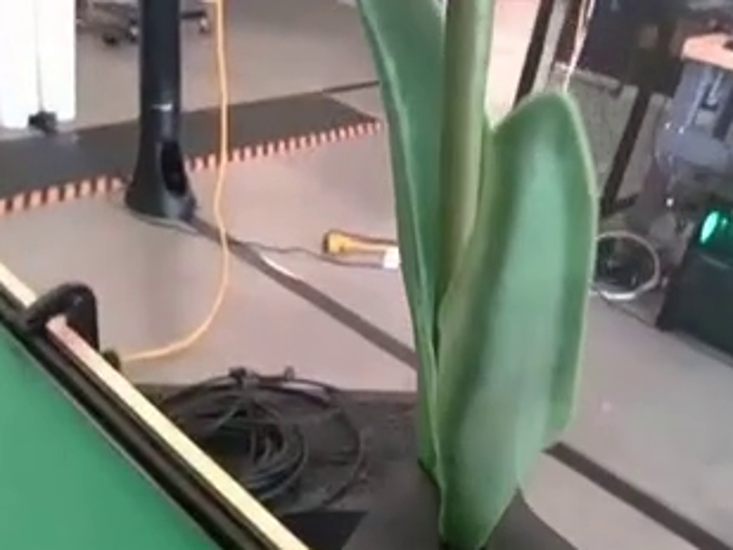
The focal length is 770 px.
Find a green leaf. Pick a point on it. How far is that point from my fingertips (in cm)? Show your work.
Where the fingertips would meet: pixel (446, 503), depth ≈ 10.9 cm
Green leaf: pixel (515, 299), depth ≈ 8.5 cm
Ahead = object depth - fingertip depth = 8.5 - 10.9 = -2.4 cm
Right of the fingertips ≈ 0.5 cm
Down from the fingertips ≈ -2.7 cm
Straight-line distance = √(ahead² + right² + down²) = √((-2.4)² + 0.5² + (-2.7)²) = 3.6 cm
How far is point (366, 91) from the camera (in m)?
4.348
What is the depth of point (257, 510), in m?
0.529
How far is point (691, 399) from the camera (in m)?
2.338
